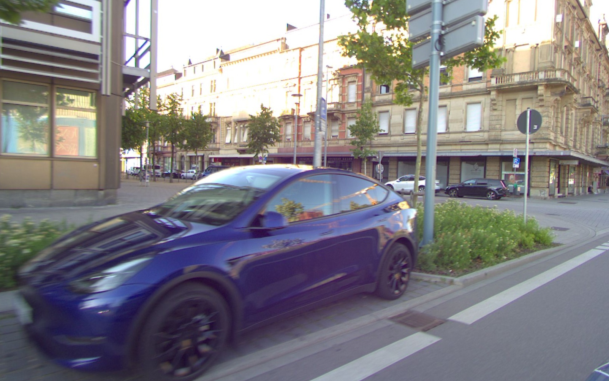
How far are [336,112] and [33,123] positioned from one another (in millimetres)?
31079

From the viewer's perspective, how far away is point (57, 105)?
11231mm

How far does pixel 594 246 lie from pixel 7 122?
612 inches

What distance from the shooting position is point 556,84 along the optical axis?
27.4m

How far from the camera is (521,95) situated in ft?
94.9

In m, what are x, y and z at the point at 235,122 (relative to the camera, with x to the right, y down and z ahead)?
(-9.53, -9.00, 51.81)

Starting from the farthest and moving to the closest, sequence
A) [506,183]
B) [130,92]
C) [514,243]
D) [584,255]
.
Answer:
[506,183], [130,92], [584,255], [514,243]

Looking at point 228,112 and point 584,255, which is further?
point 228,112

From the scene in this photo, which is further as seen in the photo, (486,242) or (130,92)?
(130,92)

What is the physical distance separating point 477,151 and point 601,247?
874 inches

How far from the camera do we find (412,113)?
3498cm

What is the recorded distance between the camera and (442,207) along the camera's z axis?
1014 cm

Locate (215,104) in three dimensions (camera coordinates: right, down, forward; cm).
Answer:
(-1286, -1196, 5439)

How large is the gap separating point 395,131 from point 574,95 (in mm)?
14184

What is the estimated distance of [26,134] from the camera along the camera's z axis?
10959 millimetres

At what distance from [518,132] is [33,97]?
30.5 m

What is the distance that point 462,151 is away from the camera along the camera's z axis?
30.0m

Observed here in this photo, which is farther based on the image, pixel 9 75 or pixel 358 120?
pixel 358 120

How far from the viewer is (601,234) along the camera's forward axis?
10.7m

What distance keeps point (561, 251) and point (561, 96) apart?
2444 cm

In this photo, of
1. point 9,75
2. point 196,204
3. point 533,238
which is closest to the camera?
point 196,204

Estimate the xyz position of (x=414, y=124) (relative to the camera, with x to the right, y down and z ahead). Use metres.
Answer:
(10.22, -5.88, 34.92)

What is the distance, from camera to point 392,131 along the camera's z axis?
36.2 meters
